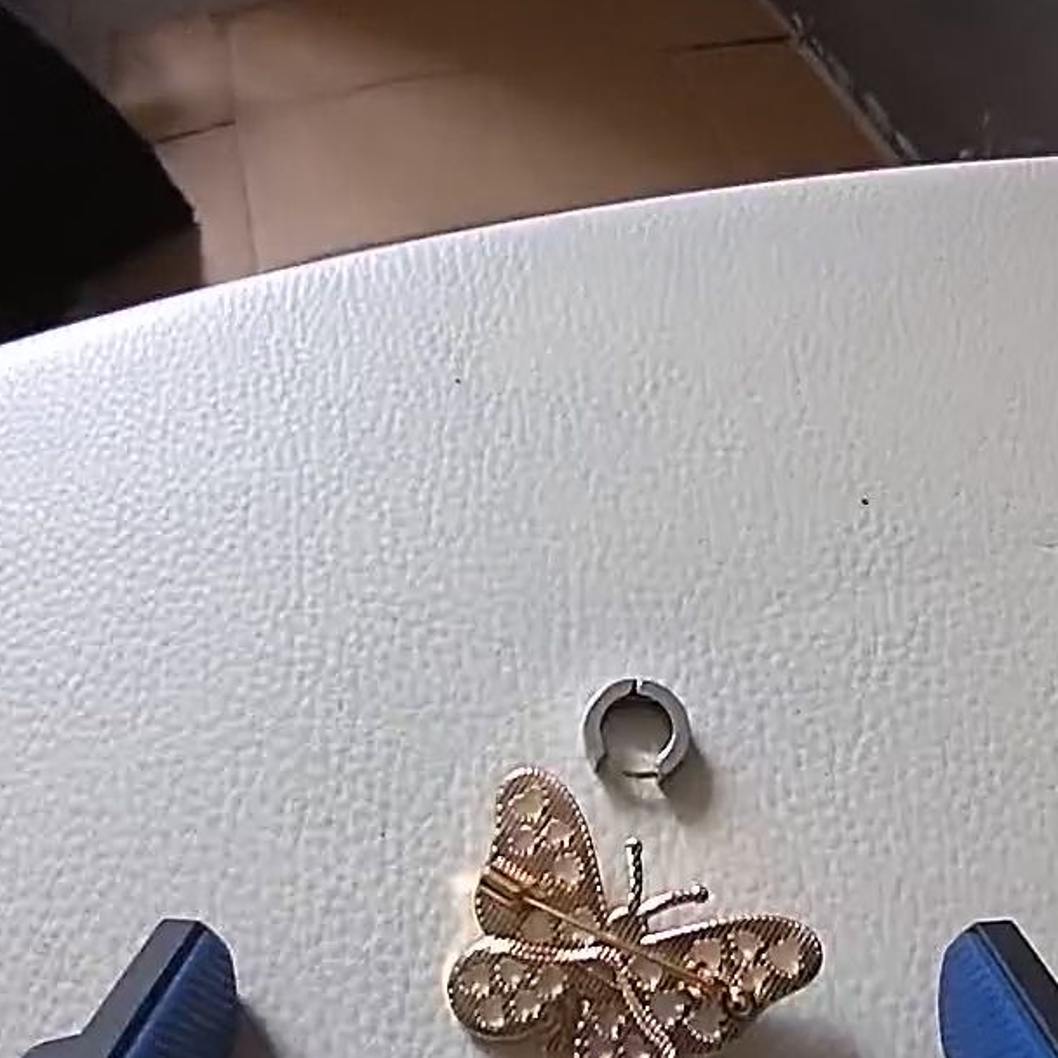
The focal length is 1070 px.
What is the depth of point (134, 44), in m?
0.91
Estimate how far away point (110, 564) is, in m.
0.14
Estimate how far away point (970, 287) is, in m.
0.17
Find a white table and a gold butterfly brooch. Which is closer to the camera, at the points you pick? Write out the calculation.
White table: pixel (397, 514), depth ≈ 14.4 cm
Gold butterfly brooch: pixel (629, 964), depth ≈ 11.4 cm
Depths: 11.4 < 14.4
Closer to the camera: gold butterfly brooch
